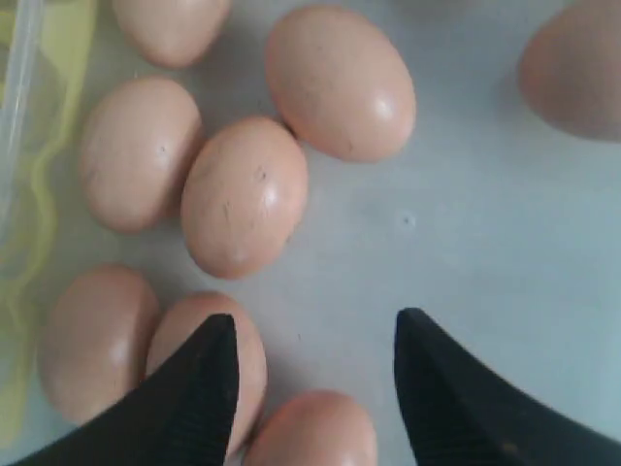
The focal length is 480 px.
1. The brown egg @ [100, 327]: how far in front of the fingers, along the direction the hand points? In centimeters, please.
4.6 cm more.
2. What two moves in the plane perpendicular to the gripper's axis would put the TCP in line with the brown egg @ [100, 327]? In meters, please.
Shift 0.075 m to the left and 0.023 m down.
